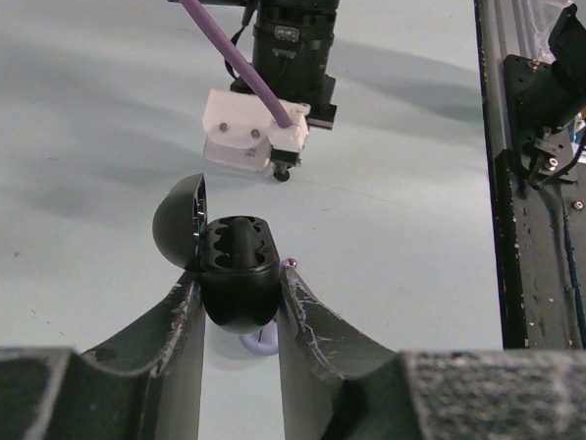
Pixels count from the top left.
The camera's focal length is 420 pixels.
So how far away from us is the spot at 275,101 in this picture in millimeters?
243 millimeters
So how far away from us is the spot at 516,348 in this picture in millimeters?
418 millimeters
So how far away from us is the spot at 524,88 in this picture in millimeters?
573 millimeters
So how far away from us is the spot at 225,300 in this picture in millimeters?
120 millimeters
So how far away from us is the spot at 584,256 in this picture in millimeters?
476 millimeters
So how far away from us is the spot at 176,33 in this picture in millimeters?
517 millimeters
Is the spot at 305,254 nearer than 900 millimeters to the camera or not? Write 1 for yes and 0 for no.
1
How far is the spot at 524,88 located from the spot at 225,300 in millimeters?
584 millimeters
